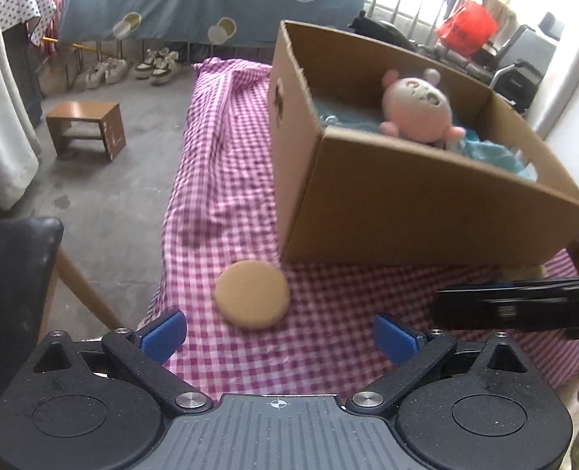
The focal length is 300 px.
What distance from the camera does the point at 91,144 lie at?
2.963ft

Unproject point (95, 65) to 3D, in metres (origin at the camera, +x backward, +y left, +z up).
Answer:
(-1.244, 1.096, 0.990)

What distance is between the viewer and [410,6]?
1248 mm

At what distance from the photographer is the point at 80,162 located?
843mm

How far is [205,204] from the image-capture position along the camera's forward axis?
215mm

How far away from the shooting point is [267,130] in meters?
0.30

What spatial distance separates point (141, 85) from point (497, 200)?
154.3 centimetres

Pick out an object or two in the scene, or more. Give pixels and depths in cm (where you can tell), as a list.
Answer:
- pink checked cloth [318, 347]: 17.8 cm
- small wooden stool [88, 126]
- pink plush toy [418, 107]: 29.6 cm
- cardboard box [398, 204]: 16.5 cm

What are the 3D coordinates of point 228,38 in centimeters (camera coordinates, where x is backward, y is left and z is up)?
(-132.7, 31.6, 105.6)

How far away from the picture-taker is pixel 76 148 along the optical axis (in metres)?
0.88

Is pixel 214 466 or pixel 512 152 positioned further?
pixel 512 152

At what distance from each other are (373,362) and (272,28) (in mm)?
1648

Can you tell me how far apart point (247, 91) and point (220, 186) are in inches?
7.20

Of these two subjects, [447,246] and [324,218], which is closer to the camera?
[324,218]

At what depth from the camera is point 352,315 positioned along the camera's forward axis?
0.20 meters

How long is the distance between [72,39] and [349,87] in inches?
68.23

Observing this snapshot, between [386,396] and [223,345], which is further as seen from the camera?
[223,345]

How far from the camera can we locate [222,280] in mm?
183
